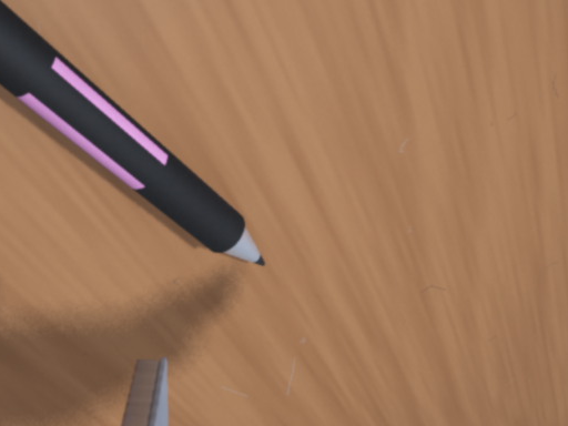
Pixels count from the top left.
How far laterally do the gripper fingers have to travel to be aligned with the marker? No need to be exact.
7cm to the left
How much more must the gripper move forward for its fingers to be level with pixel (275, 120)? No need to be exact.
about 10cm
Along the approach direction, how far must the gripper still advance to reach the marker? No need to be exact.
about 6cm
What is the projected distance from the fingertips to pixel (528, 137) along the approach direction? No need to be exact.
about 14cm
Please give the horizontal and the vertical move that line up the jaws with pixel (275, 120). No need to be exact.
2cm to the left / 2cm up
